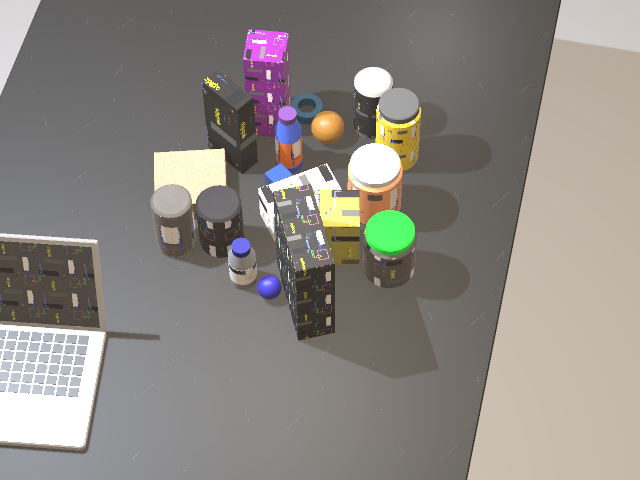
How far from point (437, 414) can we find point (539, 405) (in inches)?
40.22

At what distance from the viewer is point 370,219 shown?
2.69 meters

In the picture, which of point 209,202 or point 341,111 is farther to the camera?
point 341,111

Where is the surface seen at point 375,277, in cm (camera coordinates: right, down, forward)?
(9.0, 6.1, 272.8)

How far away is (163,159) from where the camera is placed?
9.343 ft

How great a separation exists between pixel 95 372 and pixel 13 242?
0.25 meters

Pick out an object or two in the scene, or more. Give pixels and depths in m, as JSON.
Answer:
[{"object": "ball", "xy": [269, 287], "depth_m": 2.709}, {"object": "box", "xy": [305, 261], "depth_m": 2.536}]

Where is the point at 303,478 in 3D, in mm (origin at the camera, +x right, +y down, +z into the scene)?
(-25, 362, 2561)

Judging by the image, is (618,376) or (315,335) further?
(618,376)

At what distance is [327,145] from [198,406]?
21.53 inches

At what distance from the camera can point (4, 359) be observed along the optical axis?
266.6 centimetres

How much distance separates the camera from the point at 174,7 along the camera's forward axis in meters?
3.09

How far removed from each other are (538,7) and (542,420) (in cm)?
94.8

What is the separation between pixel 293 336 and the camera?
2.70 meters

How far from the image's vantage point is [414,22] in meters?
3.07

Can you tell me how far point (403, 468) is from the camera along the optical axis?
8.427ft

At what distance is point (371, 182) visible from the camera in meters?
2.72

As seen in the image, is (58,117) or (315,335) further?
(58,117)
